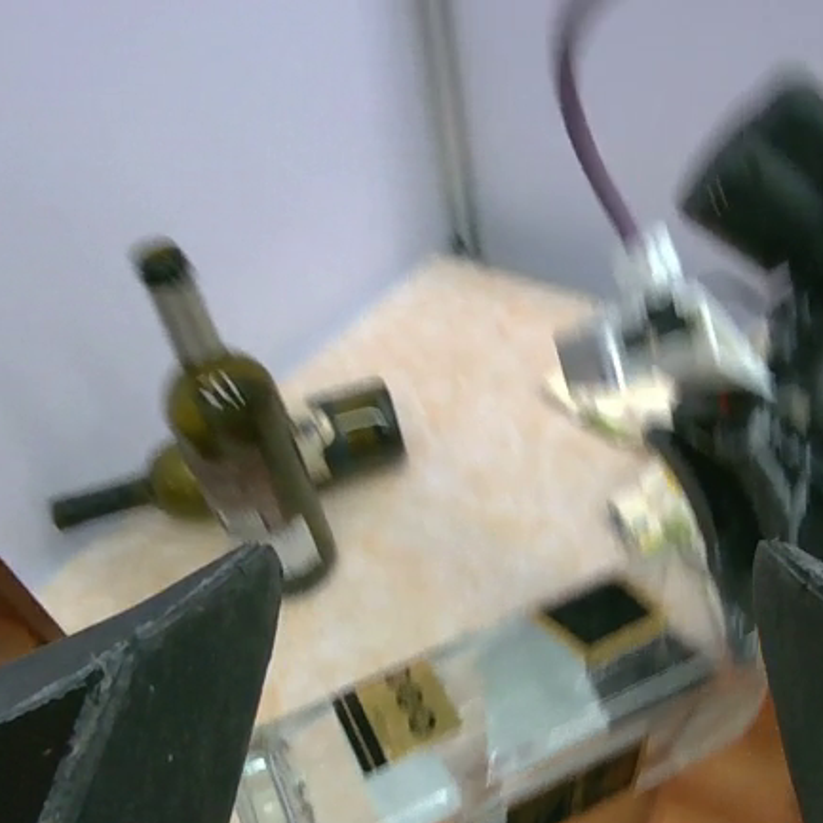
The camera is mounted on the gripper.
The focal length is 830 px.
**In this picture, the bottle at (223,398) is left of the gripper or right?**
left

**What forward distance along the tool axis separates the fingertips from the bottle at (223,398) (inches)? Round it. Number only.**
11

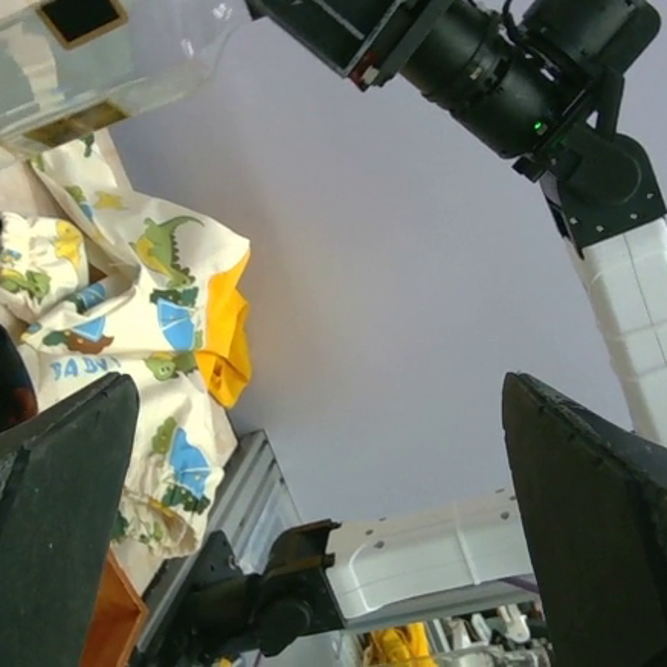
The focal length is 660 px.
**In this picture, the bottle at (109,49) is left of the gripper or right?**
left

**What forward distance along the tool axis separates the fingertips from the bottle at (109,49) (inches)? Round it. Number only.**
10

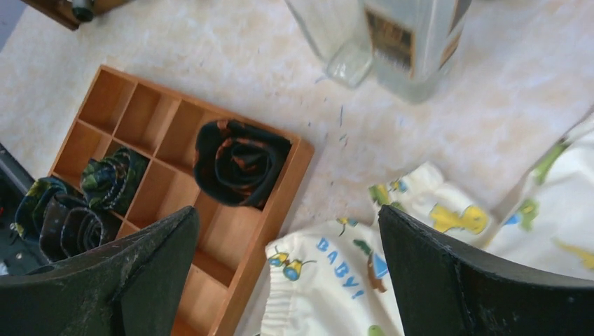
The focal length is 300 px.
**In this picture, the bottle at (415,26) is left of the gripper or right?**
right

**What forward distance along the tool axis separates the fingertips from the bottle at (415,26) (inches)? Round it. Number only.**
5

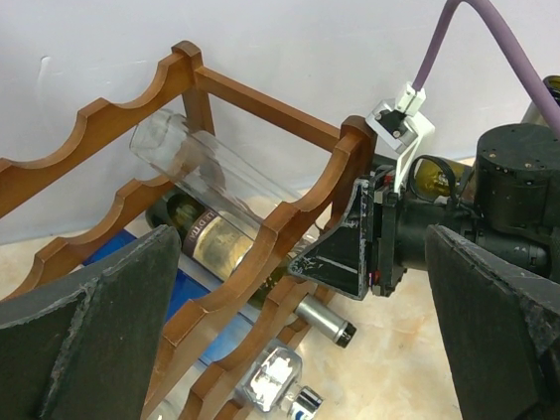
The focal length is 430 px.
**In this picture, the bottle at (268,387) is left of the gripper or right?**
left

**What forward distance along the tool axis separates the fingertips from the rack at (8,181) (inches)? Round it. Number only.**
5

